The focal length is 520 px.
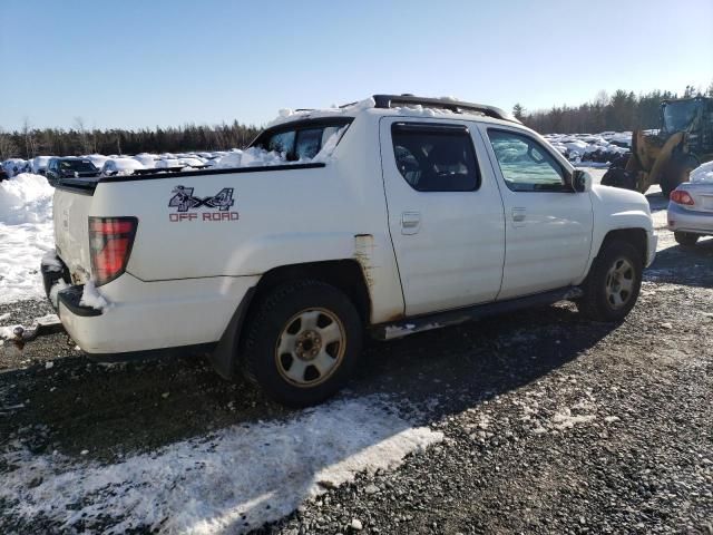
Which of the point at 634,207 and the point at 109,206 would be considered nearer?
the point at 109,206

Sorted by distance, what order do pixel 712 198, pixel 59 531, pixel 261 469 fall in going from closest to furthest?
pixel 59 531
pixel 261 469
pixel 712 198

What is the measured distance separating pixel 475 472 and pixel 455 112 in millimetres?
2828

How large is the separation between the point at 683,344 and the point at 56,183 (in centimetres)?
537

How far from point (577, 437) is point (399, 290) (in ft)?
4.71

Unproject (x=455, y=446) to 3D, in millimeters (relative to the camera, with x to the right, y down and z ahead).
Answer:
(573, 1039, 3031)

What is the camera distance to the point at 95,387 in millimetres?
3725

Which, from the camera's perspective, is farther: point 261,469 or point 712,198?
point 712,198

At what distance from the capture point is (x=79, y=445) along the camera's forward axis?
3002mm

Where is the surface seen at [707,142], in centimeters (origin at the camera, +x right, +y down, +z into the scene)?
(1082, -386, 1606)

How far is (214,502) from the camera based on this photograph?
2.52 meters

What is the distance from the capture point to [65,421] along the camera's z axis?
3262 millimetres

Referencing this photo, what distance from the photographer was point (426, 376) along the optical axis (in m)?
3.97

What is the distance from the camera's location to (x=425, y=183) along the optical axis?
3781 mm

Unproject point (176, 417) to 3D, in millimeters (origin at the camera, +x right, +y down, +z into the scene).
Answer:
(-1147, 956, 3328)

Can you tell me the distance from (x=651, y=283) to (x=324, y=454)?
563 centimetres

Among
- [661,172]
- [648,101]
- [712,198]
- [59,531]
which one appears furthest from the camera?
[648,101]

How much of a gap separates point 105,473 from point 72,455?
308 millimetres

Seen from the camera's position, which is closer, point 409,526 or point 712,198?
point 409,526

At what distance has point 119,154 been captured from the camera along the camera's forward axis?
138ft

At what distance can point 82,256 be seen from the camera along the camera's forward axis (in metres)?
3.16

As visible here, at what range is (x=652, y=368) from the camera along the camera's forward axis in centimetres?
414

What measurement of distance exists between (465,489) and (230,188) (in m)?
2.07
